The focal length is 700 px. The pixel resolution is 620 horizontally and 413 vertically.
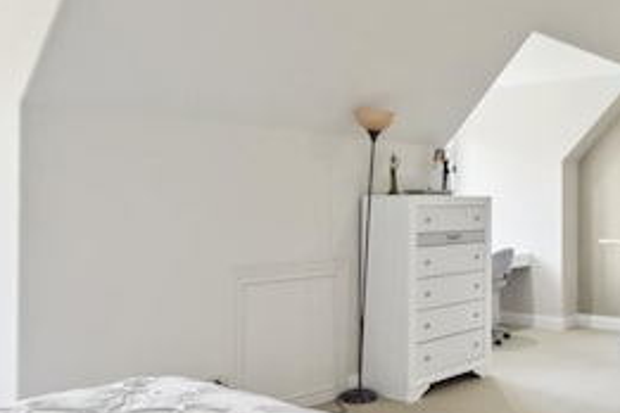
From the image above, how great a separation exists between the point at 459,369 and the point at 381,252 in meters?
0.88

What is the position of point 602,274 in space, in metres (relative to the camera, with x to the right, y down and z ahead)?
(2.55, 0.60, 5.70)

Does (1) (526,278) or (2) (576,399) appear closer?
(2) (576,399)

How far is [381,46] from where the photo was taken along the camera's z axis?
12.4ft

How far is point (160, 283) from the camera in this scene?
3.48m

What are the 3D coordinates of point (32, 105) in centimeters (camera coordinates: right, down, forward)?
(-106, -41, 316)

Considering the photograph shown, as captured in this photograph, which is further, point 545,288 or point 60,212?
point 545,288

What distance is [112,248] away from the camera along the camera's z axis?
11.0 feet

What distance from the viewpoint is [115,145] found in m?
3.37

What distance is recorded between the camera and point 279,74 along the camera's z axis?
3615mm

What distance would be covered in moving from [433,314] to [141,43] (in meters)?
2.12

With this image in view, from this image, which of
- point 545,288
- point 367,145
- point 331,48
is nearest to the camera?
point 331,48

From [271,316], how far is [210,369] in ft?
1.34

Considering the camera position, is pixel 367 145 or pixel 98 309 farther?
pixel 367 145

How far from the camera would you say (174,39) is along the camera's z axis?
3210mm

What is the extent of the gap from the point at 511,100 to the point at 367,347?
116 inches

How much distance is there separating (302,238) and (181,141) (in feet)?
2.79

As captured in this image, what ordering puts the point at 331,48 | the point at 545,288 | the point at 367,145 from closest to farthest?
1. the point at 331,48
2. the point at 367,145
3. the point at 545,288

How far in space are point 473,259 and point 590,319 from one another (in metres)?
2.15

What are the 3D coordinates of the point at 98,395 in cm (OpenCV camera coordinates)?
(-52, 49, 201)

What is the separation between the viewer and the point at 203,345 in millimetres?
3608

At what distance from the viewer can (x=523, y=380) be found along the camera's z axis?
4228mm

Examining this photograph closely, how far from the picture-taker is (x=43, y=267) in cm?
318
